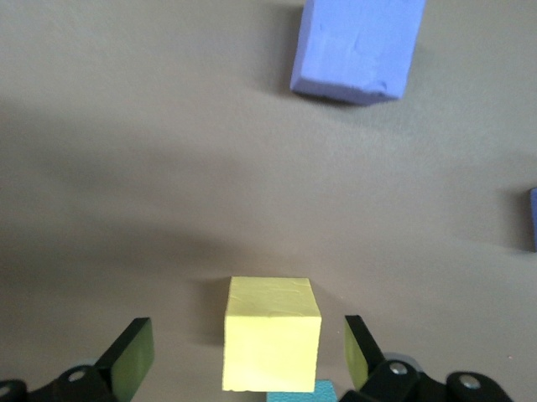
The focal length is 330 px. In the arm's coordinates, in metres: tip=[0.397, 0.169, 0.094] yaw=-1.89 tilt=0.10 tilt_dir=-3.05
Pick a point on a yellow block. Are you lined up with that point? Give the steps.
Yellow block: pixel (273, 314)
Spot straight below the gripper: (251, 251)
Offset right in the picture: about 0.014 m
Offset up in the picture: about -0.025 m
Picture right, in the arm's axes = (cos(yaw), sin(yaw)) = (cos(-1.89), sin(-1.89)) = (-0.314, -0.949)
Picture up, in the arm's axes = (-sin(yaw), cos(yaw)) = (0.949, -0.314)
Move = offset right * picture right + offset up * picture up = 0.014 * (-0.314, -0.949) + (-0.025) * (0.949, -0.314) = (-0.028, -0.005) m
Goal = tip + move = (0.397, 0.169) + (-0.028, -0.005) = (0.369, 0.164) m
Length of the move = sqrt((-0.028)^2 + (-0.005)^2) = 0.028 m
Lined up (within 0.02 m)? 0.028 >= 0.02, so no
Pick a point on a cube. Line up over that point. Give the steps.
Cube: pixel (357, 43)
Spot straight below the gripper: (251, 251)
Offset right in the picture: about 0.063 m
Offset up in the picture: about 0.142 m
Picture right, in the arm's axes = (cos(yaw), sin(yaw)) = (cos(-1.89), sin(-1.89)) = (-0.314, -0.949)
Picture up, in the arm's axes = (-sin(yaw), cos(yaw)) = (0.949, -0.314)
Move = offset right * picture right + offset up * picture up = 0.063 * (-0.314, -0.949) + 0.142 * (0.949, -0.314) = (0.115, -0.104) m
Goal = tip + move = (0.397, 0.169) + (0.115, -0.104) = (0.512, 0.065) m
Length of the move = sqrt(0.115^2 + (-0.104)^2) = 0.155 m
Lined up to begin with (within 0.02 m)? 0.155 >= 0.02, so no
